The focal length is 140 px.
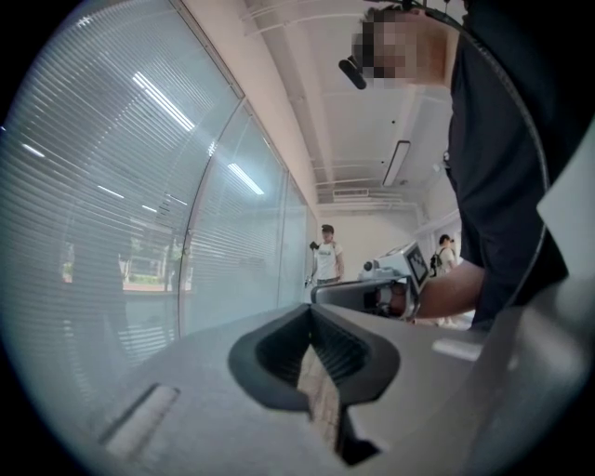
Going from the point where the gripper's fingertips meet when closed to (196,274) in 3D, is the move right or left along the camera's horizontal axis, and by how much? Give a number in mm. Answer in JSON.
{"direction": "left", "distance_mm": 564}

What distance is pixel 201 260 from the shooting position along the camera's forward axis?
0.670 metres

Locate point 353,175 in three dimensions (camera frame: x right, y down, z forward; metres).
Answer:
(1.530, -1.751, 3.804)

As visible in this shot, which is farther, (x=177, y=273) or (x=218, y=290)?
(x=218, y=290)

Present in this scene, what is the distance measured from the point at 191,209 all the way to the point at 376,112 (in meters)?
3.287

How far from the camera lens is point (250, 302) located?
3.402 ft

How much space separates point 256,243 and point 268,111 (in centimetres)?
156.8

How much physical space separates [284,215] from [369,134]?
8.702ft

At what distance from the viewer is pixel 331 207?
4188 millimetres

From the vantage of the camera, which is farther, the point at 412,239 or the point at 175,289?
the point at 412,239

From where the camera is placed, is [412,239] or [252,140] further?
[412,239]

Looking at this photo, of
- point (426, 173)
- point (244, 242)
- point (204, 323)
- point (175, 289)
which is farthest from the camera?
point (426, 173)

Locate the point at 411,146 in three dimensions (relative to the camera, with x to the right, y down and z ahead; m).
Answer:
(2.545, -2.054, 2.439)

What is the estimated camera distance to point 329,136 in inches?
106.61

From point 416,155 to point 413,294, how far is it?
4165 millimetres

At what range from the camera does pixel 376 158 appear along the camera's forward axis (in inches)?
122.02

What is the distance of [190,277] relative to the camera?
0.591 metres

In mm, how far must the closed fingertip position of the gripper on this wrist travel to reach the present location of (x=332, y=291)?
54

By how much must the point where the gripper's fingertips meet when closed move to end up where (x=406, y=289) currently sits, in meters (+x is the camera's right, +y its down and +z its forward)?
(0.135, 0.022, 0.048)

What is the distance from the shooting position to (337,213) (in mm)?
4372

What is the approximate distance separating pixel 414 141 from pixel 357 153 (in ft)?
4.535

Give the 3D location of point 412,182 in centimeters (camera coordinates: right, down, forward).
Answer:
(338.2, -159.6, 349.6)

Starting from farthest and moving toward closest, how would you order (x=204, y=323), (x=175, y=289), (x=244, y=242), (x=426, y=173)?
(x=426, y=173) → (x=244, y=242) → (x=204, y=323) → (x=175, y=289)

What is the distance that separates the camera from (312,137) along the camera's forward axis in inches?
111.34

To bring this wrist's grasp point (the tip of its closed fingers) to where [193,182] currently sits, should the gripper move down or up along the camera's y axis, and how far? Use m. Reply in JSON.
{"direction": "up", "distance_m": 0.337}

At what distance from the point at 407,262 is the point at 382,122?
3.391 meters

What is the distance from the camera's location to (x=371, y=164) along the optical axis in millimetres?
3310
